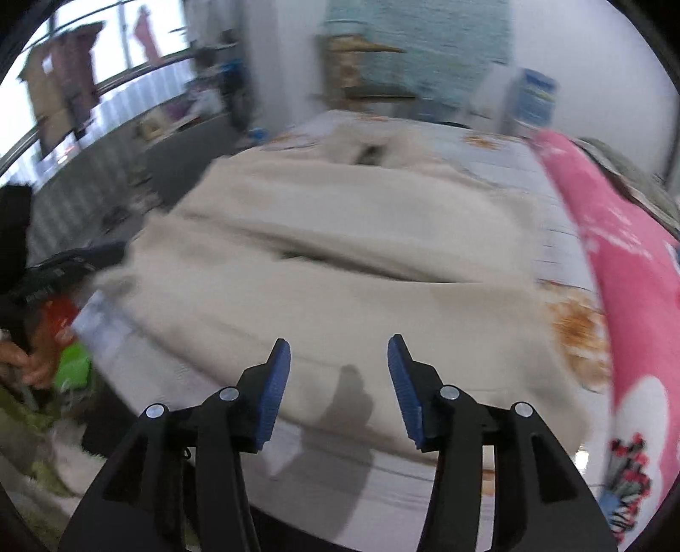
the cream garment at <340, 238> z-depth ... 223 mm
distant one of the bed at <548, 204>, pixel <418, 386> ... The bed at <548, 204>
pixel <269, 105> vs pixel <238, 272> nearer camera ... Pixel <238, 272>
measured depth of pixel <317, 65> ... 1515 mm
depth order pixel <292, 403> vs pixel <438, 144> - farther ... Pixel <438, 144>
pixel <361, 388> distance from lens ... 152 mm
